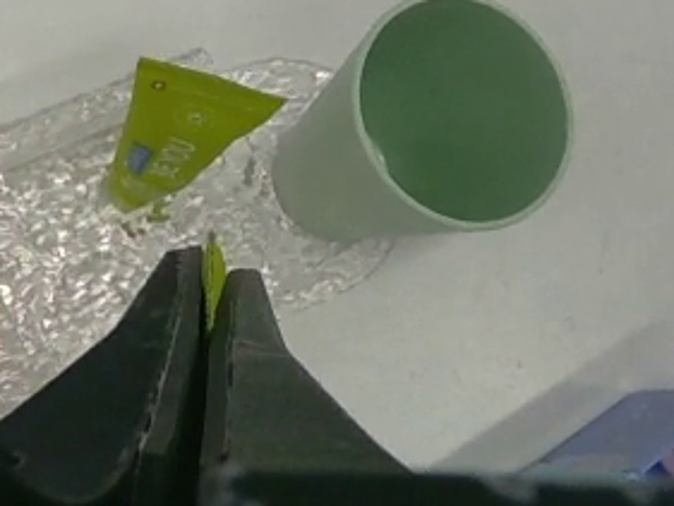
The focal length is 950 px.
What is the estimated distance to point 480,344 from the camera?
1.571 ft

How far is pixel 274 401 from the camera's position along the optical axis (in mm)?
90

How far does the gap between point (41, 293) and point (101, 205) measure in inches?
1.85

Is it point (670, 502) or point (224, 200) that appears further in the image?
point (224, 200)

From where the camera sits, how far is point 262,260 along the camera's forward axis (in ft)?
1.437

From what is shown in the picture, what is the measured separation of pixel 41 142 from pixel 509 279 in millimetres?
240

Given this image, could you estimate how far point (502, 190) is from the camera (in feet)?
1.207

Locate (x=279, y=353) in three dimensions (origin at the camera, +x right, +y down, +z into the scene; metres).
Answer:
(-0.006, 0.011, 0.104)

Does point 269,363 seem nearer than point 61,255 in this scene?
Yes

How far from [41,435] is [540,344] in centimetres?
43.3

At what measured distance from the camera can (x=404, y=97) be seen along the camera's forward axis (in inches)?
16.51

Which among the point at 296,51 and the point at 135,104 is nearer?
the point at 135,104

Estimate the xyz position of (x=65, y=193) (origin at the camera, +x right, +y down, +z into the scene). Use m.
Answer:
(-0.120, -0.026, 0.406)

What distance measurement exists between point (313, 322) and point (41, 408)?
36.0 centimetres

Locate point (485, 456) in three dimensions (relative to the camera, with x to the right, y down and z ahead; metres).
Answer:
(0.070, 0.097, 0.472)

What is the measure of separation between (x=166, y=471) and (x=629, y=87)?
504 mm

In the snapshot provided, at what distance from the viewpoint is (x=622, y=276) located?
516 mm

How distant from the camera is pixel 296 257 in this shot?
0.445 metres

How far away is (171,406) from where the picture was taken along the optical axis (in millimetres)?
89

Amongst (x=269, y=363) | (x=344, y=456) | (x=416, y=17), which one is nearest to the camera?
(x=344, y=456)

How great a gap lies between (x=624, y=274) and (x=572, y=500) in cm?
50.4

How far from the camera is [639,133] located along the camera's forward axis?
53.4 cm

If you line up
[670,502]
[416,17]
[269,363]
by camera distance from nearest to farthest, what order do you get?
[670,502] < [269,363] < [416,17]
